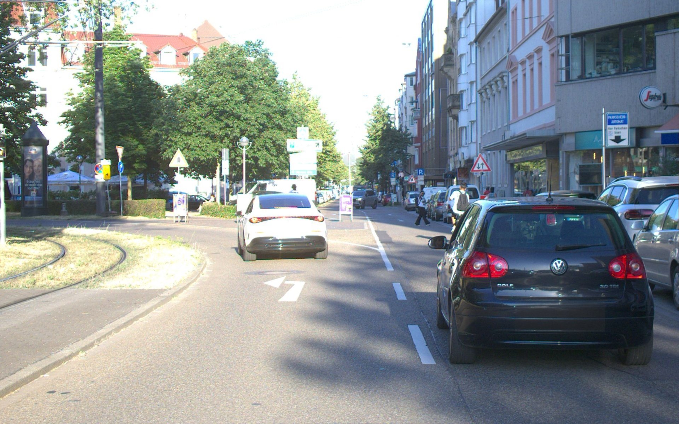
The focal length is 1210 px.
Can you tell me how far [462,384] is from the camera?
31.6 ft

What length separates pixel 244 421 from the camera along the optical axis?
318 inches

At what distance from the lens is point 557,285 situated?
9.58 m

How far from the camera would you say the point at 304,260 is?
25747 mm

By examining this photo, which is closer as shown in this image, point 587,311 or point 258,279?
point 587,311

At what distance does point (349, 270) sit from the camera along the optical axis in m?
22.7

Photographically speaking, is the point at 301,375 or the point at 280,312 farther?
the point at 280,312

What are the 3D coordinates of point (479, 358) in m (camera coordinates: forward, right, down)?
(9.95, 1.17, 1.23)

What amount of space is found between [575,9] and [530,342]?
40948 mm

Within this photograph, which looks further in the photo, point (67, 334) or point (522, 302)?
point (67, 334)

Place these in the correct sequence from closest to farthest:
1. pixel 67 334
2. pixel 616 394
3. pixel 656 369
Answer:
pixel 616 394 → pixel 656 369 → pixel 67 334

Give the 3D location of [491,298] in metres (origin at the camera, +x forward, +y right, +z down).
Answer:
(9.69, 1.23, 0.72)

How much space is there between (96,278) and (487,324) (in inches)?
486

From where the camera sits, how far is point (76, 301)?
16335 mm

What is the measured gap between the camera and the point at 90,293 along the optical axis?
17.6 metres

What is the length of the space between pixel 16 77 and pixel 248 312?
2333 inches

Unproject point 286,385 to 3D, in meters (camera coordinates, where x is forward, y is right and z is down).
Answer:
(9.57, -0.40, 1.40)

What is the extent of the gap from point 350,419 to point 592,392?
2250mm

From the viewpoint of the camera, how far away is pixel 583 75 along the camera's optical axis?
49.6 meters

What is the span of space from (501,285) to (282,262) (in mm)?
16133

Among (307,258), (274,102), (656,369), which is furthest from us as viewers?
(274,102)

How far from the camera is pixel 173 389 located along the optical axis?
9417 millimetres

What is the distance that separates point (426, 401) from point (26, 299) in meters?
9.19
